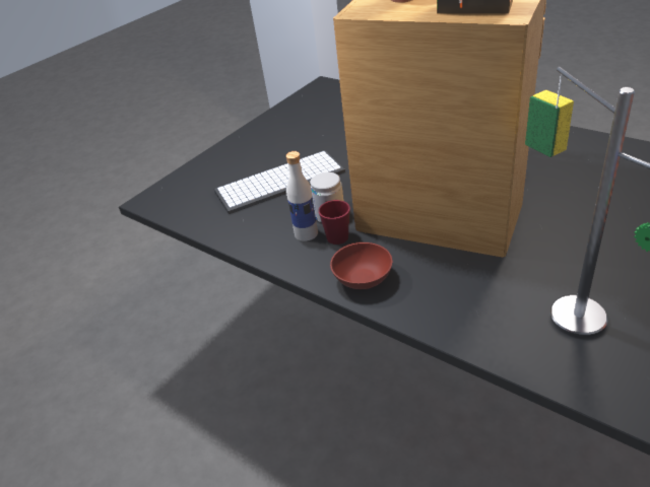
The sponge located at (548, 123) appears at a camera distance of 104 cm.
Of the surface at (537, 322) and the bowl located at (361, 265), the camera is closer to the surface at (537, 322).
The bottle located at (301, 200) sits 142 cm from the camera.
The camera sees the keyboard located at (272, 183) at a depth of 169 cm.
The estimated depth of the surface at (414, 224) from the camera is 141 cm.
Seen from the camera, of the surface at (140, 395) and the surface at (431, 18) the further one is the surface at (140, 395).
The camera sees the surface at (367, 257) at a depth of 139 cm.
